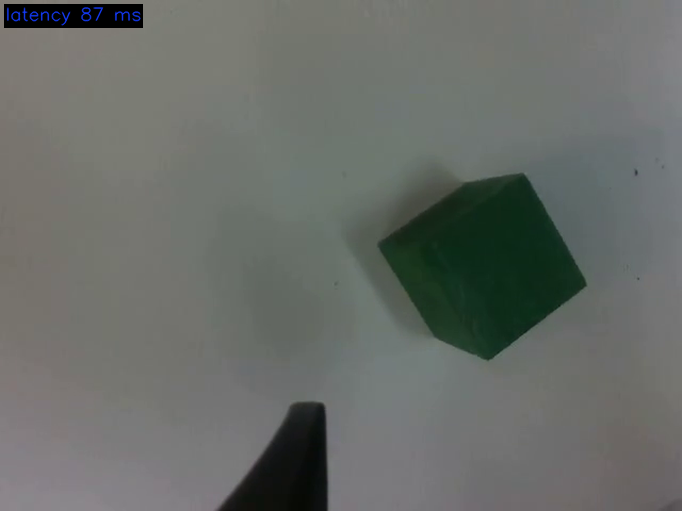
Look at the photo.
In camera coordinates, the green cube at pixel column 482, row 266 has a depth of 9 inches.
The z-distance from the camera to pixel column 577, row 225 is 12 inches.
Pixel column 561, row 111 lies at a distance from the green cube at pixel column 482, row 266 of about 4 inches.
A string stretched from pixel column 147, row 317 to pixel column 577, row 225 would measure 7 inches.
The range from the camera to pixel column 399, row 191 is 11 inches.
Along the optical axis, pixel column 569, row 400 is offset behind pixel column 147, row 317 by 2 inches.
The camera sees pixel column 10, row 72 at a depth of 9 inches.
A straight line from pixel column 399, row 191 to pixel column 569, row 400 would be 5 inches long.
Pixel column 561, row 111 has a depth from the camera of 11 inches.
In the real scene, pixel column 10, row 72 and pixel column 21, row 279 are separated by 3 inches, point to point.
